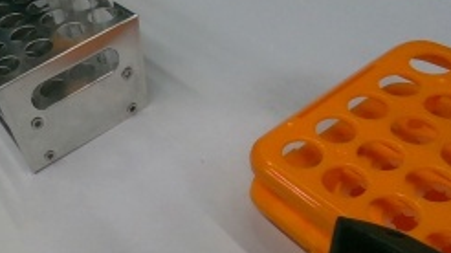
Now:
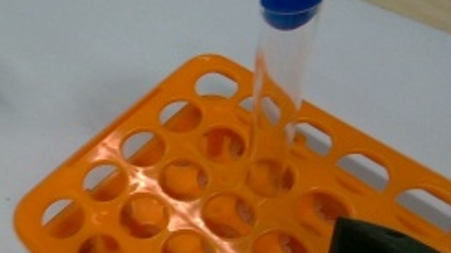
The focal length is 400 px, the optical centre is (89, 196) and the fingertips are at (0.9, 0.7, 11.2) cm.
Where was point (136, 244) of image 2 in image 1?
[379, 174]
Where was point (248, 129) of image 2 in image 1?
out of view
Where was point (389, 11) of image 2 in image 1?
out of view
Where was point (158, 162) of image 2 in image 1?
[386, 117]
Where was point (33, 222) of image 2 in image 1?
[274, 156]
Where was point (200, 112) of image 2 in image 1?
[418, 84]
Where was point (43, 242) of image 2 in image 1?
[287, 170]
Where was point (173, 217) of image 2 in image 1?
[411, 155]
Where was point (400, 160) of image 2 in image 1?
out of view
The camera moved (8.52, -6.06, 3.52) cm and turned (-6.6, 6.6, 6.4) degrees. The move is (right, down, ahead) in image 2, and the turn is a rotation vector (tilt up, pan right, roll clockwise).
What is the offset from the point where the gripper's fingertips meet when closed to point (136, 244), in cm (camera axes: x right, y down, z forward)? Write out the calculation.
Same point in image 1: (379, 174)
Lens distortion: small
Corrected for the turn = (379, 174) rotated by (6.6, -6.6, -6.4) degrees = (312, 102)
Disparity in x = 312 - 136 = 176 px
Pixels from centre = 312 - 89 = 223 px
Depth = (focal length * move right - pixels from centre * move ahead) / disparity = (400 * 8.52 - 223 * 3.52) / 176 = (3408 - 784.96) / 176 = 2623.04 / 176 = 14.9 cm
Right of the camera = (x - centre x) * depth / focal length = (136 - 89) * 14.9 / 400 = 1.8 cm
Down from the camera = (y - centre y) * depth / focal length = (244 - 196) * 14.9 / 400 = 1.8 cm
Offset = (right, down, depth) - fingertips = (1.8, 1.8, 14.9) - (0.9, 0.7, 11.2) = (0.9, 1.1, 3.7) cm
Is that point where the fingertips would close? no
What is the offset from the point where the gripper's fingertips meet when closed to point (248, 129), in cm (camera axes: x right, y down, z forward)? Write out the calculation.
Same point in image 1: out of view, so can't triangulate
Depth ~ 16.2 cm
Right of the camera = (x - centre x) * depth / focal length = (248 - 89) * 16.2 / 400 = 6.4 cm
Down from the camera = (y - centre y) * depth / focal length = (129 - 196) * 16.2 / 400 = -2.7 cm
Offset = (right, down, depth) - fingertips = (6.4, -2.7, 16.2) - (0.9, 0.7, 11.2) = (5.5, -3.4, 5.0) cm
Is that point where the fingertips would close? no
